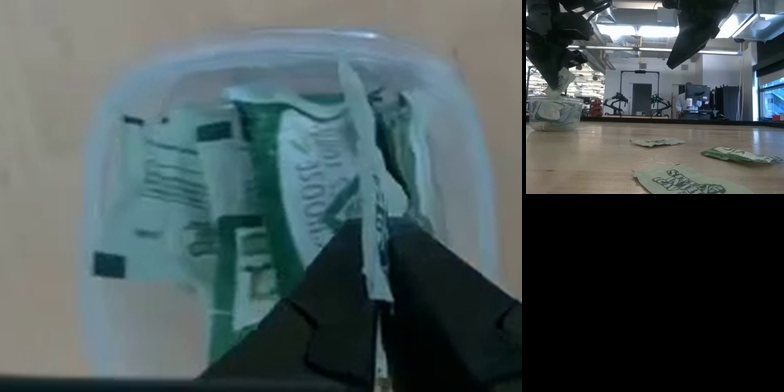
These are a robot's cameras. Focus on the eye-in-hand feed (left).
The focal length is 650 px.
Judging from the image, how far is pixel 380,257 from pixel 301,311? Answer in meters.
Looks like 0.021m.
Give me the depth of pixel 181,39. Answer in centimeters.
Depth: 17.7cm.
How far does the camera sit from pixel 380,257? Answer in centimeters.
Looks like 9.0cm.
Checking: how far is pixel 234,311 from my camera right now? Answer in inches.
Around 4.9in.
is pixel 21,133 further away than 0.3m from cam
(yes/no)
no
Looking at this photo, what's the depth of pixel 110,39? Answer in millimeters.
About 178mm from the camera.
